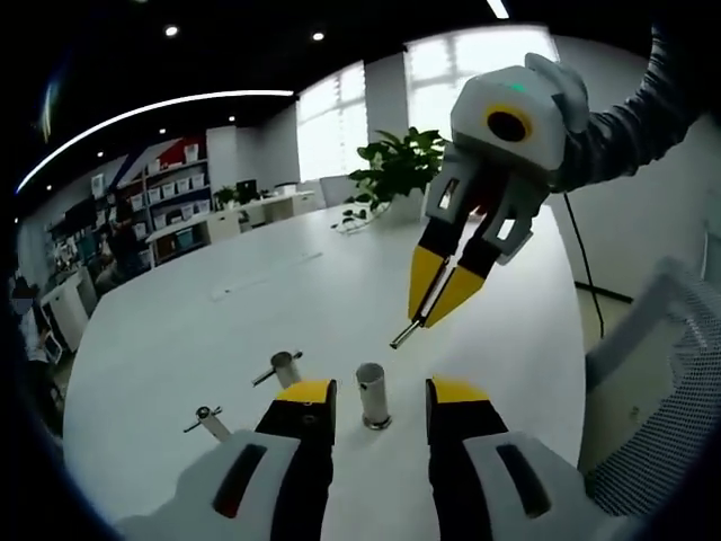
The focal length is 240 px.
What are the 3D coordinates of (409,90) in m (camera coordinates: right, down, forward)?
(0.401, -2.187, 2.153)

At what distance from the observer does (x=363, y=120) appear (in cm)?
279.3

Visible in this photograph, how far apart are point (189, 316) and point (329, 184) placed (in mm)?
1460

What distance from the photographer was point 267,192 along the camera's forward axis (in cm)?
346.9

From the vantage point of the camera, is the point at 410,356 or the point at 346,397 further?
the point at 410,356

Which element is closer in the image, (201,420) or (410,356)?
(201,420)

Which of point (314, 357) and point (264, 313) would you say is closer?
point (314, 357)

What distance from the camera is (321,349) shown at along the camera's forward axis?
27.0cm

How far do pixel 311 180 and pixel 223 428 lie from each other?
4.15m

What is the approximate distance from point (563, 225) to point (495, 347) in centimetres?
222.6

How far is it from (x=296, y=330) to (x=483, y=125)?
30.6 cm

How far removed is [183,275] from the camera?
544 mm

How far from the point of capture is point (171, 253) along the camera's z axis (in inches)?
122.04

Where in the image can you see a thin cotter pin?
[404,334]

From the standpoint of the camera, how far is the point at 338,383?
221mm

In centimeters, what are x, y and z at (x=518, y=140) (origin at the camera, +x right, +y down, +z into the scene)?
(7.9, -7.6, 9.8)

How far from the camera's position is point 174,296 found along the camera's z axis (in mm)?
417

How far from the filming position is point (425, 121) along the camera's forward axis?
226.8 cm
